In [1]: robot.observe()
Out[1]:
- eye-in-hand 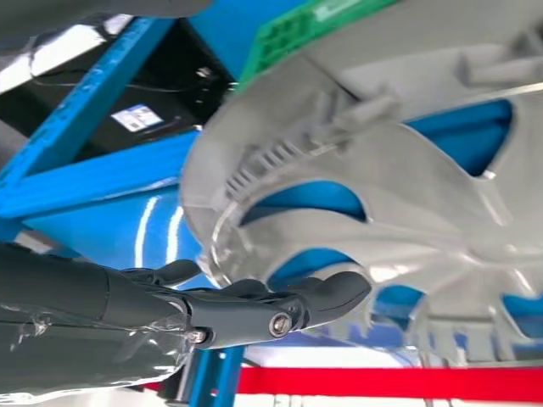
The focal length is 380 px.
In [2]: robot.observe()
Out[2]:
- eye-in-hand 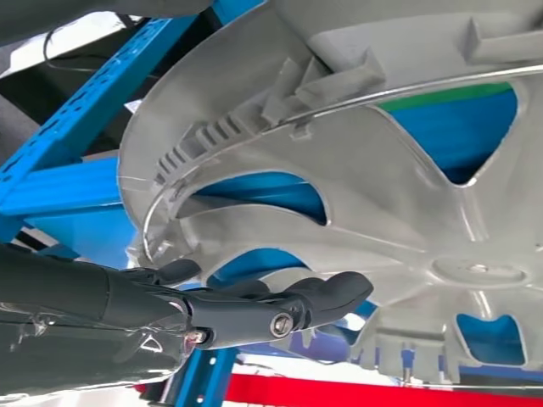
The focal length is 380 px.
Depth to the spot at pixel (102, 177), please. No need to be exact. 25 cm.
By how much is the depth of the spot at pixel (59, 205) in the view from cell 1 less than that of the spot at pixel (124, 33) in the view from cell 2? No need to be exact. 37 cm.
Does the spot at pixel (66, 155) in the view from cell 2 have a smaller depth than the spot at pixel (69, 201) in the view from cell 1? No.
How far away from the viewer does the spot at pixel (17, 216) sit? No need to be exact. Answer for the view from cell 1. 29 cm.
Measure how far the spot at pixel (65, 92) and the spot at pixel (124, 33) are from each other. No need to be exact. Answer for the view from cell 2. 21 cm.
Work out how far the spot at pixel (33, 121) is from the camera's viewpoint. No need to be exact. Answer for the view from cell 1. 79 cm.
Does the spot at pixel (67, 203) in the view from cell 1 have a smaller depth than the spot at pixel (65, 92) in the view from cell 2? Yes.
